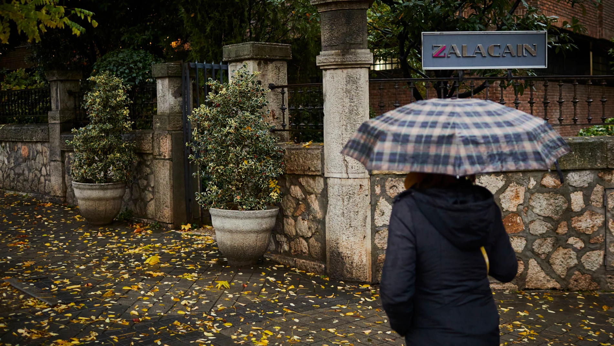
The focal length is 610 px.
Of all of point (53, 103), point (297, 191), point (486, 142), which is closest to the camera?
point (486, 142)

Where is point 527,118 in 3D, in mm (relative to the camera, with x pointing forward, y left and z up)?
(2910, -1048, 258)

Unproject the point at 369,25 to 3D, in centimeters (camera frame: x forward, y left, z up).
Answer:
(977, -100, 235)

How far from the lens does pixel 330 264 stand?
6.88 metres

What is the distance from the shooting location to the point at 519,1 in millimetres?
8797

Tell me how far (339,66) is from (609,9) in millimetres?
14270

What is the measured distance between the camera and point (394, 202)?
113 inches

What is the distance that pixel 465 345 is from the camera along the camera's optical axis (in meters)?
2.71

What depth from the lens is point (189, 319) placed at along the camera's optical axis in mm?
5492

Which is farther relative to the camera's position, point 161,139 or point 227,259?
point 161,139

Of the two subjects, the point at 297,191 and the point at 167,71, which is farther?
the point at 167,71

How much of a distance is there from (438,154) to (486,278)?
0.68 meters

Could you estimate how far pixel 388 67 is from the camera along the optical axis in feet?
52.6

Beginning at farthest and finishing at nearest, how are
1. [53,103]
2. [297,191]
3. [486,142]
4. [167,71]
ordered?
[53,103]
[167,71]
[297,191]
[486,142]

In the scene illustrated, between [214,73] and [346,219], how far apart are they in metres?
4.05

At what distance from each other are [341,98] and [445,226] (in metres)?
4.06

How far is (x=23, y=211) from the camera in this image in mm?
11461

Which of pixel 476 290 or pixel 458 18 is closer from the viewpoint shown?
pixel 476 290

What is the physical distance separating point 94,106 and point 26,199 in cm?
442

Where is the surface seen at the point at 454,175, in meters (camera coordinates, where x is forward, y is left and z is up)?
(2.73, -0.66, -0.01)

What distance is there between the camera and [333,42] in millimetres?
6594

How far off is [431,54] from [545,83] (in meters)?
1.27

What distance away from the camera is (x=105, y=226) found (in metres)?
9.92
